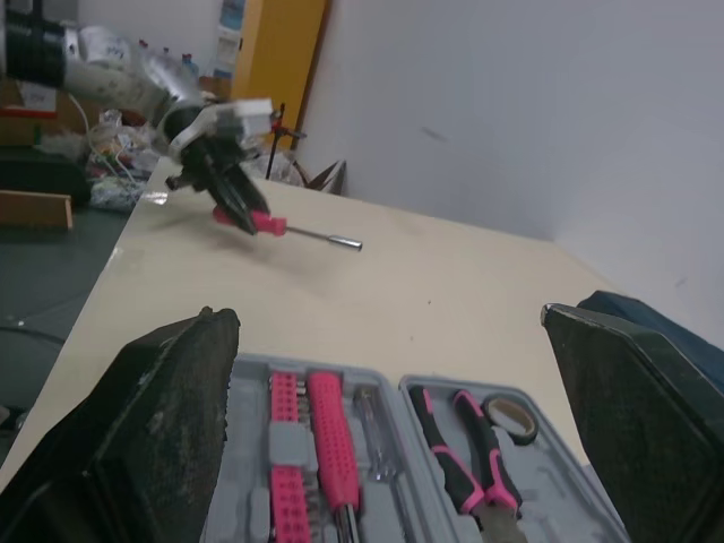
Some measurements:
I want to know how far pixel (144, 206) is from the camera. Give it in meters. Approximately 0.466 m
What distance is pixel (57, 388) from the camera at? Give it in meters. Approximately 0.251 m
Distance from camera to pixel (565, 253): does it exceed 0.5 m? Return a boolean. True
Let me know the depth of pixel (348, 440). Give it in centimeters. Approximately 26.1 cm
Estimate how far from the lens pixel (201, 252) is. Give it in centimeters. Approximately 43.0 cm
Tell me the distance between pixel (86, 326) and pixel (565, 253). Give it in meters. Approximately 0.803 m
